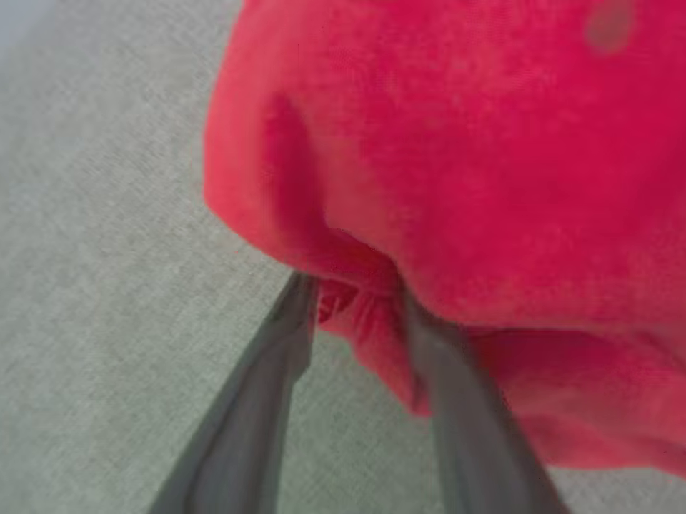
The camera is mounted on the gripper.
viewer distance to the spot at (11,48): 176 mm
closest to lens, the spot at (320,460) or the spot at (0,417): the spot at (320,460)
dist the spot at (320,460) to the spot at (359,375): 30 mm
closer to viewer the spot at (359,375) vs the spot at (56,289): the spot at (359,375)
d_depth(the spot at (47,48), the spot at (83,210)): 23 mm
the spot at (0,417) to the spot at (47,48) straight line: 165 mm
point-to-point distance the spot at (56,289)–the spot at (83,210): 32 mm
